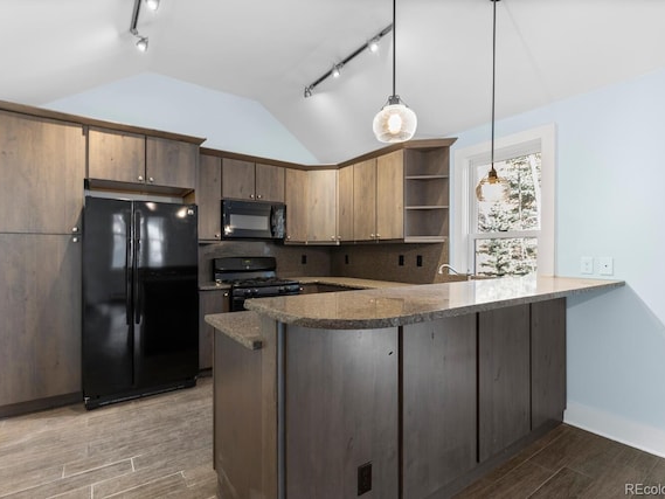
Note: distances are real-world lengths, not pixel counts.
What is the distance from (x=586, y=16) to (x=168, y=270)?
11.4 feet

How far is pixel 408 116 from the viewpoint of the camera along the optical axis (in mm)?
1835

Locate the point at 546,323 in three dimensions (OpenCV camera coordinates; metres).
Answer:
(1.44, 0.50, 2.36)

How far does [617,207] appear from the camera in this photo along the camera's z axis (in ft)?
7.63

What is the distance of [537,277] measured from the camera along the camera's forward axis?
260 cm

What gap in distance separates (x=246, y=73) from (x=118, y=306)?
2.62 meters

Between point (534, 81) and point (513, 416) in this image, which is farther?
point (534, 81)

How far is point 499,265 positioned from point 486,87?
1.52m

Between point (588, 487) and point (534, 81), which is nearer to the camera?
point (588, 487)

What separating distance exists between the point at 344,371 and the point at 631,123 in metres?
2.47

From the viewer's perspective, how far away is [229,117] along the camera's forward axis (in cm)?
414

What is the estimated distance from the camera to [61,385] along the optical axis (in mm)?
2738

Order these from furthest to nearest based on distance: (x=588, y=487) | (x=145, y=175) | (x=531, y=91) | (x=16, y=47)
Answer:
(x=145, y=175) > (x=531, y=91) > (x=16, y=47) > (x=588, y=487)

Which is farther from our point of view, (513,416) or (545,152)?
(545,152)

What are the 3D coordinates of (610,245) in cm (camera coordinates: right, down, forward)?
(187, -2, 236)

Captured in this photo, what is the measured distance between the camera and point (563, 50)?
7.47 feet

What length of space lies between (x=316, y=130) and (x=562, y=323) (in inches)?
130

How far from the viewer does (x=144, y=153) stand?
3.09m

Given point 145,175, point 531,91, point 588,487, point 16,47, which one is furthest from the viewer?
point 145,175

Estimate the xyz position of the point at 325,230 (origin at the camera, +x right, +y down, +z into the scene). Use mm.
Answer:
(-93, -239, 4394)

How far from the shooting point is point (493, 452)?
1.92m

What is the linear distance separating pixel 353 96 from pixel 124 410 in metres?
3.49

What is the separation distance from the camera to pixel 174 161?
10.7 ft
